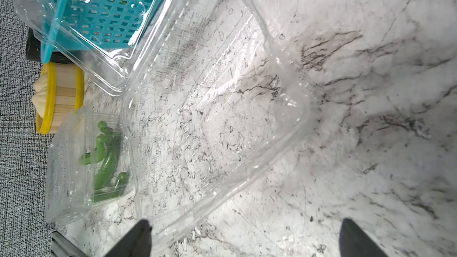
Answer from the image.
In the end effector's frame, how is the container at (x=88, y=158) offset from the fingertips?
Left 220 mm; down 128 mm; forward 198 mm

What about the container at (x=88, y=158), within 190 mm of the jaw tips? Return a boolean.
False

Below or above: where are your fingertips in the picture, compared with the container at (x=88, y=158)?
Below

